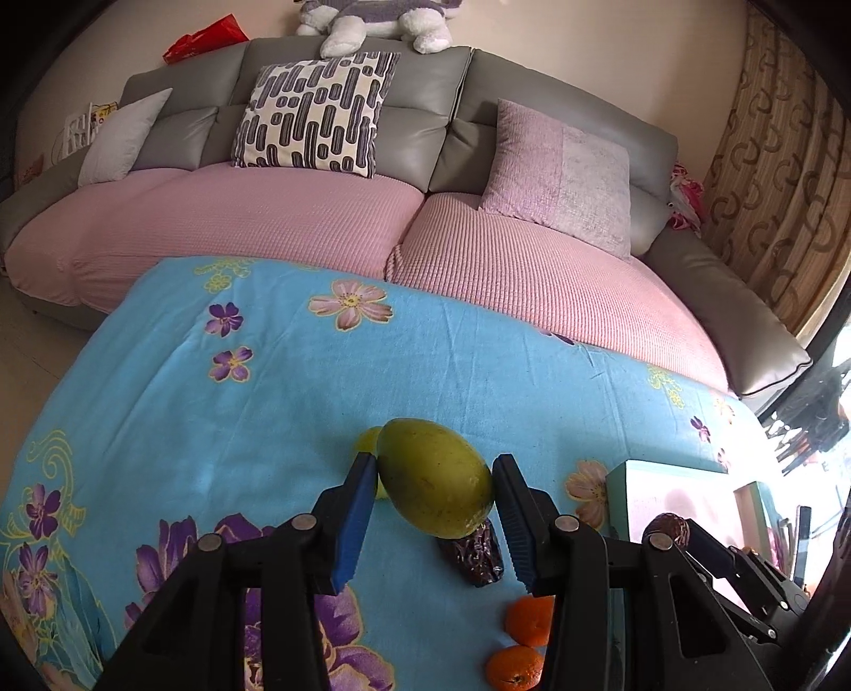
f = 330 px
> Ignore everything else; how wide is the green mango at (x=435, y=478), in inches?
1.4 inches
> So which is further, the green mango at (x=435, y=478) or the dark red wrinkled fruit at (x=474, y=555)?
the dark red wrinkled fruit
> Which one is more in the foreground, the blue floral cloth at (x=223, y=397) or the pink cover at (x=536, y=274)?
the blue floral cloth
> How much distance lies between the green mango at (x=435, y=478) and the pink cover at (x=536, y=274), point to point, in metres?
0.449 metres
